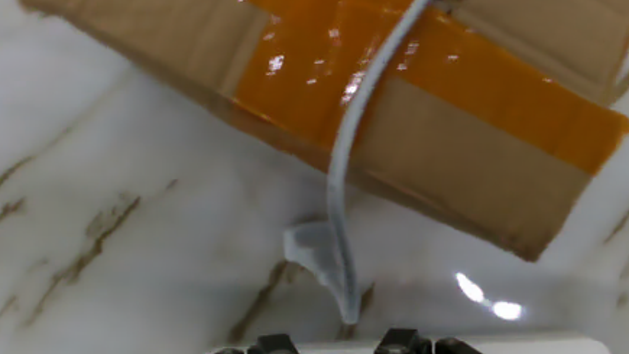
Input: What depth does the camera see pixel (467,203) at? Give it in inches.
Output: 8.5 inches
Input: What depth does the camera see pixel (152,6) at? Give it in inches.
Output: 8.8 inches
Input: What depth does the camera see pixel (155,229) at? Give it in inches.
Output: 14.1 inches
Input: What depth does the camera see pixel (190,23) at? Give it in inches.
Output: 8.8 inches
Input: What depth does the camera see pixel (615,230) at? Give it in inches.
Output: 14.0 inches
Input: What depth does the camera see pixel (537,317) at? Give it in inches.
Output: 13.9 inches
